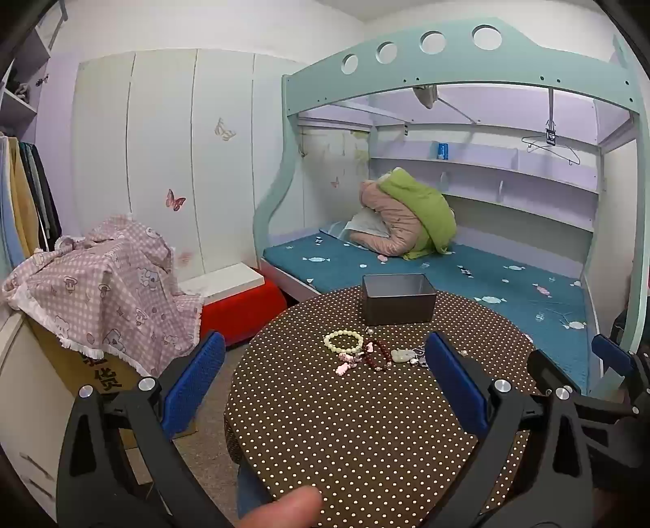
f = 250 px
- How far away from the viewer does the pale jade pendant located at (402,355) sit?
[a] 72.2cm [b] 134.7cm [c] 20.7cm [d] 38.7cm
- [d] 38.7cm
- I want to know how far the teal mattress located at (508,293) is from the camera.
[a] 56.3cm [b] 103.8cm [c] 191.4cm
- [b] 103.8cm
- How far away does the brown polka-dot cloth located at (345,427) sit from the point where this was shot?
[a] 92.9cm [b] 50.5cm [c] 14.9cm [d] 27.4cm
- [d] 27.4cm
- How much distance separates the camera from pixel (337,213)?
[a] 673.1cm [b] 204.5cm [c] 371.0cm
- [b] 204.5cm
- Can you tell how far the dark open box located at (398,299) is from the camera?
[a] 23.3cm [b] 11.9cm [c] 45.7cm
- [c] 45.7cm
